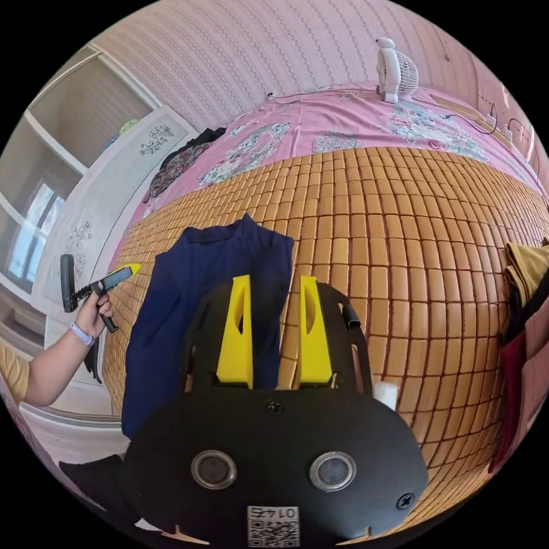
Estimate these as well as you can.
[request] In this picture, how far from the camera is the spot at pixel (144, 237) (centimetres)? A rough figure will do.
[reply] roughly 55 centimetres
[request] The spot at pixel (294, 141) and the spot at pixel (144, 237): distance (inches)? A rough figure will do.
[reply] roughly 25 inches
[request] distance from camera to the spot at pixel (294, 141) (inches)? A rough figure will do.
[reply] roughly 14 inches
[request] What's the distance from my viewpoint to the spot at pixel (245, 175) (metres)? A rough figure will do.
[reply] roughly 0.37 metres
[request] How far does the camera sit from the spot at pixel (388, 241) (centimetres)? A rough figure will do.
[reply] roughly 17 centimetres
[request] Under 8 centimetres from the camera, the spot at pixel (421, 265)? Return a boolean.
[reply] false
